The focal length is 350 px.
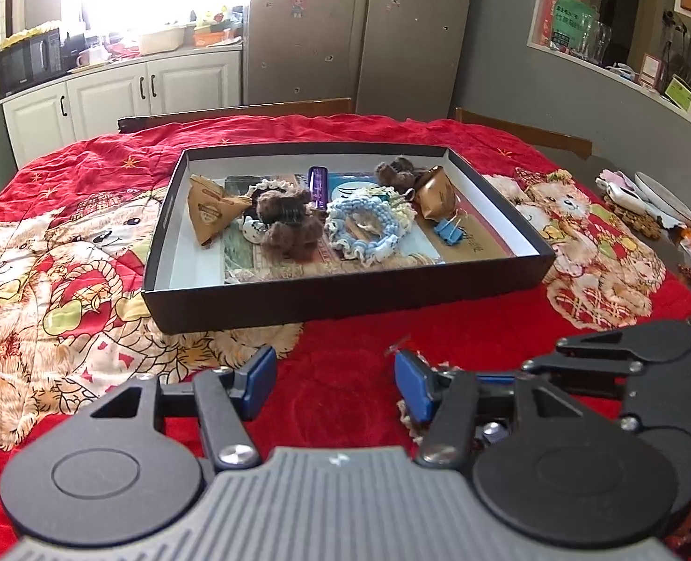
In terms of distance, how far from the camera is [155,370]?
0.187m

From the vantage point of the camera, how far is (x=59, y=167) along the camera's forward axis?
1.185ft

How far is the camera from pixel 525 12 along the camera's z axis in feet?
2.968

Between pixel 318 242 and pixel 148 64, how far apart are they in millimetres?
1588

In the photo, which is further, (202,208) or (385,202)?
(385,202)

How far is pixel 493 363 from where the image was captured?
0.730ft

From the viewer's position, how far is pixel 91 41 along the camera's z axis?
1.126m

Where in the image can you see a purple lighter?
[318,186]

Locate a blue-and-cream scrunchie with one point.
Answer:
(367, 226)

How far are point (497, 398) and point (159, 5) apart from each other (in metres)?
2.207

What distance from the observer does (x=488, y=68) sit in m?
1.196

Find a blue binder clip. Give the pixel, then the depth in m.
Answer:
(446, 231), 0.309 m

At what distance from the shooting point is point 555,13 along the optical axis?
30.33 inches

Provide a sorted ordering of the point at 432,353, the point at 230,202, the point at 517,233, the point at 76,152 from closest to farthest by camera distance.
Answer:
the point at 432,353
the point at 230,202
the point at 517,233
the point at 76,152

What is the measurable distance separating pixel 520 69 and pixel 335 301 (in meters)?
1.347

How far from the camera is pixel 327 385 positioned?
0.656 ft

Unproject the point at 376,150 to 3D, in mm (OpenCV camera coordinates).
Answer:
(37, -150, 383)

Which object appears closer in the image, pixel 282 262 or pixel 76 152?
pixel 282 262

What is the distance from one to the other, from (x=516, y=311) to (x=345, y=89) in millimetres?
1265

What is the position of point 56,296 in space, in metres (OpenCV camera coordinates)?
(-0.236, 0.015, 0.211)
